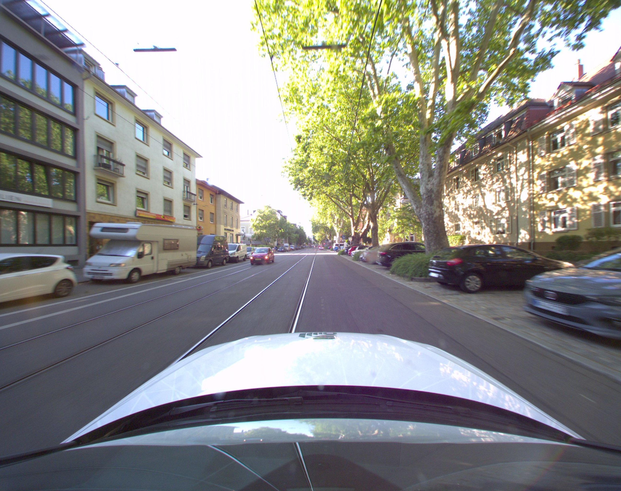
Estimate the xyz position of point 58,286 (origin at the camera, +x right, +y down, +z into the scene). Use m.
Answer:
(-8.60, 1.40, 7.79)

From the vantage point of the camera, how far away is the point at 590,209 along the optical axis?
14988 mm

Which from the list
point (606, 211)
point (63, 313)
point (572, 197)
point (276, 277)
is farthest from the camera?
point (572, 197)

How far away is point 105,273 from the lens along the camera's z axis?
10.2 m

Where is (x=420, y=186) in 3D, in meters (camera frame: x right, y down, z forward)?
(5.30, -2.82, 11.61)

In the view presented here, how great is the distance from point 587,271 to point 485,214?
79.4 feet

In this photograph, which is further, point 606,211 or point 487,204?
point 487,204

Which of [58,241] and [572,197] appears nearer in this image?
[58,241]

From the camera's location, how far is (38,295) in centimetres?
722

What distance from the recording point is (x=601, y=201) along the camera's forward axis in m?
14.4

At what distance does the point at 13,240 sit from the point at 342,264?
19.8 metres

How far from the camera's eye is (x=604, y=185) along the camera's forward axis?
1425 centimetres

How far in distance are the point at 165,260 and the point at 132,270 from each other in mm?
2051

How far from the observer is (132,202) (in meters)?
19.8

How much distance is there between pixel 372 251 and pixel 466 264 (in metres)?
11.2

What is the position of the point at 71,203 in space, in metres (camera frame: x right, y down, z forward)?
(-15.69, -2.55, 14.97)

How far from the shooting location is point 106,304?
666 centimetres

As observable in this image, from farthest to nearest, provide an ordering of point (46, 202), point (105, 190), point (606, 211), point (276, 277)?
point (105, 190)
point (606, 211)
point (46, 202)
point (276, 277)

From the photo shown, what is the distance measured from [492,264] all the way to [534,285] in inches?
127

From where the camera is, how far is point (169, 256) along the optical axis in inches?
518

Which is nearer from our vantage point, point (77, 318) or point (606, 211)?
point (77, 318)

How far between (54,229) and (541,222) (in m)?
34.0

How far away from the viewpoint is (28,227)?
42.4 ft
